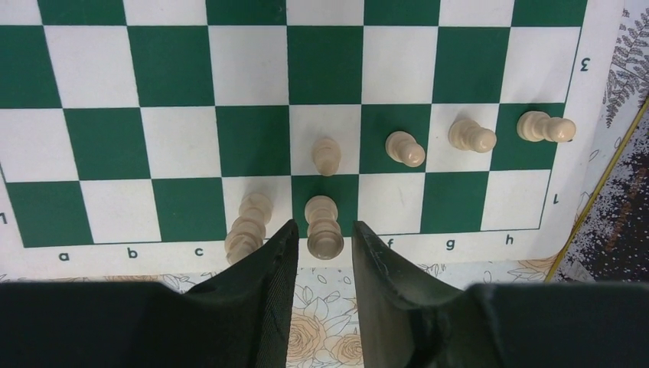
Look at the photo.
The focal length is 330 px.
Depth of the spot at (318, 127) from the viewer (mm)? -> 173 millimeters
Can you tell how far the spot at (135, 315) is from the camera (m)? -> 0.032 meters
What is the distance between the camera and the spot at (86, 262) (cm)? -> 18.8 centimeters
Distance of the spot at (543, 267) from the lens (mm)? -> 210 millimeters
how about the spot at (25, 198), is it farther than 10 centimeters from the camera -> yep
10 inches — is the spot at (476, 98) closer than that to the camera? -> yep
